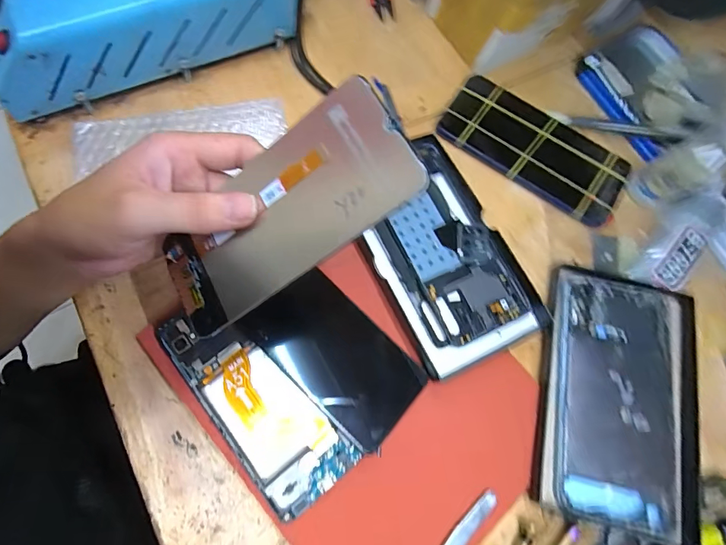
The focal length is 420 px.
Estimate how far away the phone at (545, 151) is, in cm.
36.2
